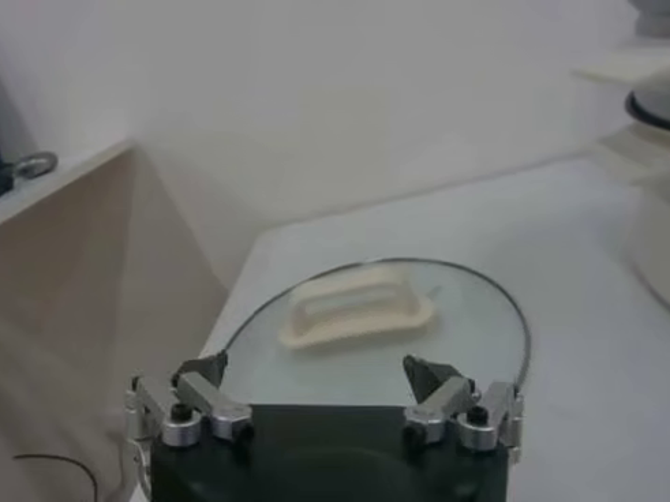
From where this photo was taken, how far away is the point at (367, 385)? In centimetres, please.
36.3 centimetres

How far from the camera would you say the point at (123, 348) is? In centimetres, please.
90.3 centimetres

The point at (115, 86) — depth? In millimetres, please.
671 millimetres

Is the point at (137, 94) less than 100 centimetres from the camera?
yes

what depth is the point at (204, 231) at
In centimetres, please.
76.2 centimetres

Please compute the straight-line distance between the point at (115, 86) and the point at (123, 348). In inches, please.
20.6 inches

